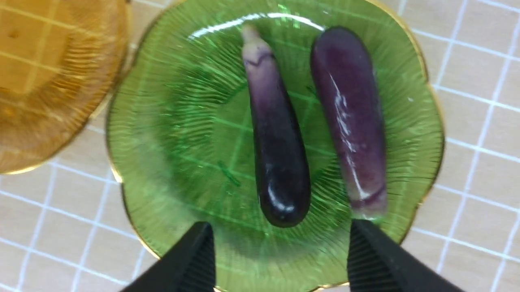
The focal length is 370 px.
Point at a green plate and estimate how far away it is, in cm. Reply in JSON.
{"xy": [179, 134], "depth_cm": 32.0}
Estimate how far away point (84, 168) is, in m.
0.33
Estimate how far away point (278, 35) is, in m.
0.30
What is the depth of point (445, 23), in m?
0.32
